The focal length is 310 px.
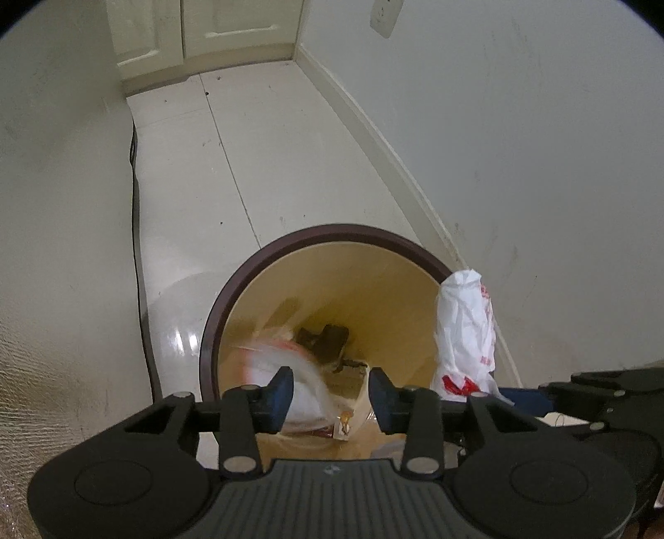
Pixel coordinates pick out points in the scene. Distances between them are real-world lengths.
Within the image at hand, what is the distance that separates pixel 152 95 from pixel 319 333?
79.4 centimetres

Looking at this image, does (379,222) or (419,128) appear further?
(379,222)

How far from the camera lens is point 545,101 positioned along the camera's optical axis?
0.846ft

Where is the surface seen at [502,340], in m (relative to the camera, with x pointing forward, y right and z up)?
(0.476, 0.295, -0.066)

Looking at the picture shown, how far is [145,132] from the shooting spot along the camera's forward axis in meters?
0.555

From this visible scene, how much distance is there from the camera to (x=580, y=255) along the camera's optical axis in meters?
0.303

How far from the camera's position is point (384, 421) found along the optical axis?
0.333ft

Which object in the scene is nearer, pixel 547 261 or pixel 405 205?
pixel 547 261

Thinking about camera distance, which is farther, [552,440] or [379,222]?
[379,222]

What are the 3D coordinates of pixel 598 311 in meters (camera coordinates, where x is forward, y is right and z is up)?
(0.296, 0.352, -0.012)

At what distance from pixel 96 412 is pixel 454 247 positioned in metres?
0.569

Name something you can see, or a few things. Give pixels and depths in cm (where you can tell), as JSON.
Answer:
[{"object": "floor", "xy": [248, 137], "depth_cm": 59.9}, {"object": "trash bin", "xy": [265, 258], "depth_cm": 23.4}, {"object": "black cable", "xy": [135, 207]}, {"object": "crumpled white plastic bag", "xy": [464, 327]}]

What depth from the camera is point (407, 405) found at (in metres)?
0.099

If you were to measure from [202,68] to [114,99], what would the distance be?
387 mm

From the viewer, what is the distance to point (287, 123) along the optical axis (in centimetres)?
63.6

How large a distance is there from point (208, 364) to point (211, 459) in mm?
267

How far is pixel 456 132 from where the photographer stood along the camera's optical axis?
418mm

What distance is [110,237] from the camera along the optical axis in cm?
34.0
